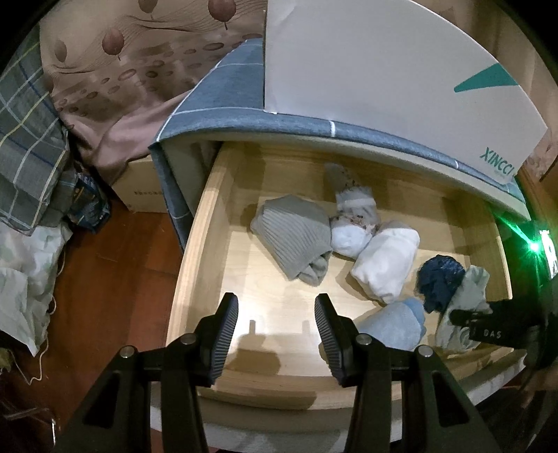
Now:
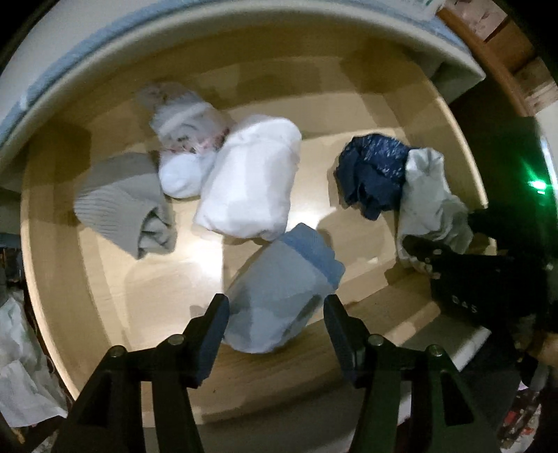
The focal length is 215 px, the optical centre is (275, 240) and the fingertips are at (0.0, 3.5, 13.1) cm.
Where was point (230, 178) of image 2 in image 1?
[384, 255]
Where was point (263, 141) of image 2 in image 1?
[405, 241]
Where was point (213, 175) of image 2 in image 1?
[372, 249]
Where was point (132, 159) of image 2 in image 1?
[316, 209]
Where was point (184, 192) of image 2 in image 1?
[345, 251]
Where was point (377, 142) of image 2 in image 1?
[450, 262]
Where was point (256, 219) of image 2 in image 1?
[387, 286]
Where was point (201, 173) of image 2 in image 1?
[362, 244]
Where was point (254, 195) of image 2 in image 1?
[393, 271]
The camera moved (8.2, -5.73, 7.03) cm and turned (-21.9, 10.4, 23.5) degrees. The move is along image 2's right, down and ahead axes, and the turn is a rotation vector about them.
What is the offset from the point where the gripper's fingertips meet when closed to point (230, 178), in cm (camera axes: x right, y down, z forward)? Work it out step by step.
In image 1: (384, 255)
Lens distortion: too large to triangulate
Estimated depth ≈ 12.3 cm
Right of the camera ≈ -2.7 cm
Down from the camera ≈ -3.7 cm
Offset = (right, down, depth) − fingertips = (-2.7, -3.7, 12.3) − (0.0, 3.5, 13.1) = (-2.7, -7.2, -0.8) cm
Would closing now pinch that exact spot? no
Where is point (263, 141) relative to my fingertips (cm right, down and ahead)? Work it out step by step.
In image 1: (405, 241)
Lens distortion: too large to triangulate
Estimated depth ≈ 12.4 cm
Right of the camera ≈ -0.7 cm
Down from the camera ≈ -6.1 cm
Offset = (right, down, depth) − fingertips = (-0.7, -6.1, 12.4) − (0.0, 3.5, 13.1) = (-0.7, -9.6, -0.7) cm
Would closing now pinch that exact spot? no
